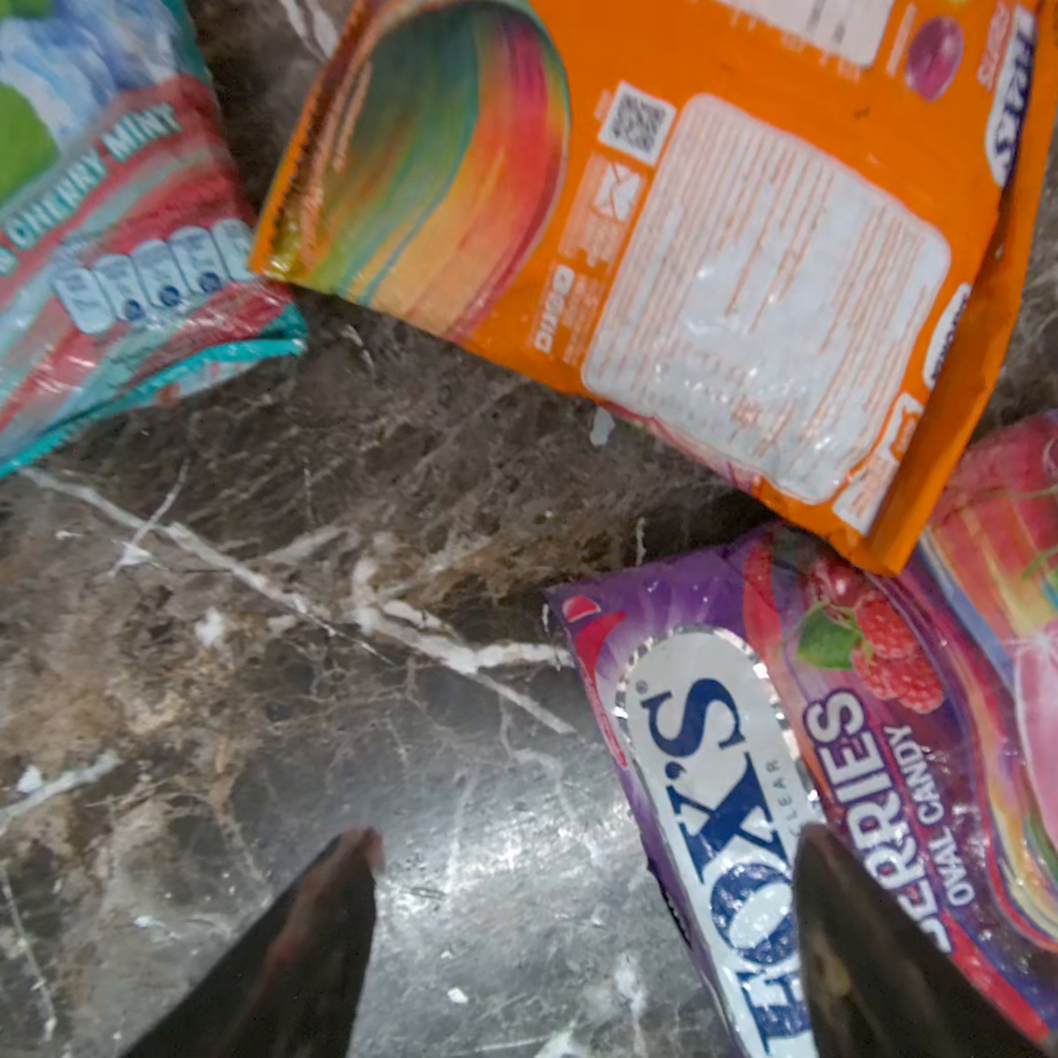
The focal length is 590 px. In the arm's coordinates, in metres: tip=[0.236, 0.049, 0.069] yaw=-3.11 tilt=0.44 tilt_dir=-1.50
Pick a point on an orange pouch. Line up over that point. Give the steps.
Orange pouch: pixel (652, 230)
Spot straight below the gripper: (582, 720)
Gap right in the picture ≈ 0.015 m
Gap up in the picture ≈ 0.104 m
Picture right, in the arm's axes = (cos(yaw), sin(yaw)) = (cos(-3.11), sin(-3.11)) = (-1.000, -0.032)
Picture up, in the arm's axes = (-sin(yaw), cos(yaw)) = (0.032, -1.000)
Move = gap right · picture right + gap up · picture up = 0.015 · (-1.000, -0.032) + 0.104 · (0.032, -1.000) = (-0.012, -0.104) m
Target = tip + move = (0.236, 0.049) + (-0.012, -0.104) = (0.224, -0.055) m
Length of the move = √((-0.012)² + (-0.104)²) = 0.105 m
Lined up before moving (within 0.02 m)? 0.105 ≥ 0.02, so no
